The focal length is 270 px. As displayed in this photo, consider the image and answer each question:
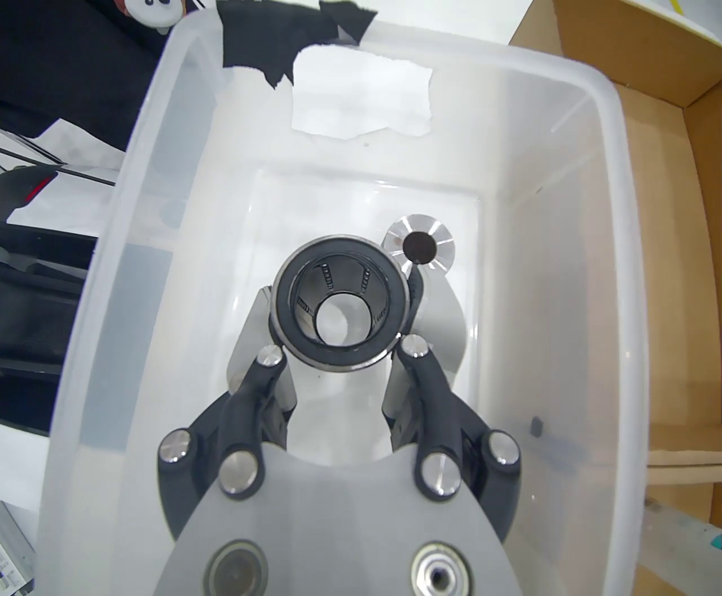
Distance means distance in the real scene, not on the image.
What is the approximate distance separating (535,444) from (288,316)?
0.422 ft

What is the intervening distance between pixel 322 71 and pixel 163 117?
0.074m

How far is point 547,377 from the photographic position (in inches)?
4.77

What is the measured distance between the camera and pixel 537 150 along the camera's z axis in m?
0.144

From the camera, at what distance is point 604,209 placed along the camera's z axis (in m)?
0.103

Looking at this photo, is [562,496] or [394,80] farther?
[394,80]

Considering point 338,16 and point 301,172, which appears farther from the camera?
point 301,172

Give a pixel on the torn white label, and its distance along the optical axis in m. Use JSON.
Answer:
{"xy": [361, 92], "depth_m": 0.134}

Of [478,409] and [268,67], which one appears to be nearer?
[268,67]

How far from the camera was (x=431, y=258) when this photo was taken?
5.47 inches

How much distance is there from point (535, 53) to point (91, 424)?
221mm

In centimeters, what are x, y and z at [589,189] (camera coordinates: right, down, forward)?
(10.3, -4.3, 11.1)

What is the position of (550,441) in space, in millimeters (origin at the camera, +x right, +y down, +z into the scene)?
(88, 68, 113)

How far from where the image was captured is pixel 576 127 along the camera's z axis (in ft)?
0.391

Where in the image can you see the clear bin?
[624, 227]

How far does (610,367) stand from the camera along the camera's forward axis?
0.303 feet

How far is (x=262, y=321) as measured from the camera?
10.2cm

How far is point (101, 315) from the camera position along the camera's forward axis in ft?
0.276

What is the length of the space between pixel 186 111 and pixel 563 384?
0.668 ft
